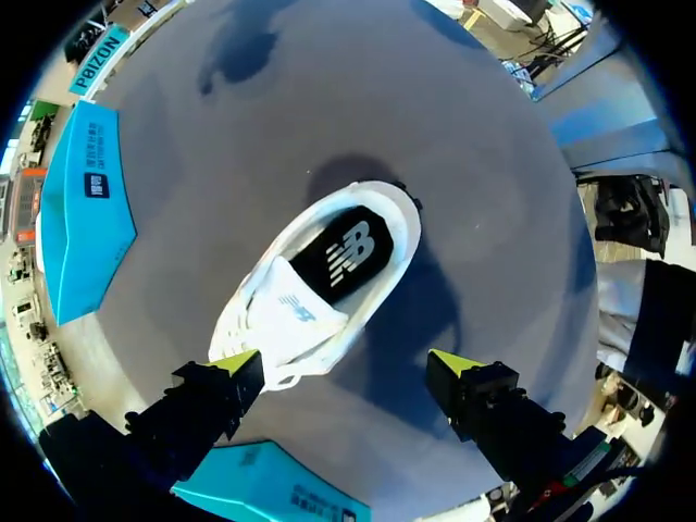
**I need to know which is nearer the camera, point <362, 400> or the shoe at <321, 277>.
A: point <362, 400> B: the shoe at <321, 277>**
B

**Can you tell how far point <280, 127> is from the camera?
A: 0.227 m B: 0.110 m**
A

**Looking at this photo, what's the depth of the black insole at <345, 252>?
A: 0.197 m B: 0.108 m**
A

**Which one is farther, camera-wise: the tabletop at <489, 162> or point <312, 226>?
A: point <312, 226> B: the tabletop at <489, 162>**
B

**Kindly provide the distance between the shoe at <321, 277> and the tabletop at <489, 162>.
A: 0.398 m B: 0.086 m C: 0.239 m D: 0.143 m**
C

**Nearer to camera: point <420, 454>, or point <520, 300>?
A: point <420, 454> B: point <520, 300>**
B

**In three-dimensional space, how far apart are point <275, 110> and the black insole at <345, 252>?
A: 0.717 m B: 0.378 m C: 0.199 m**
C

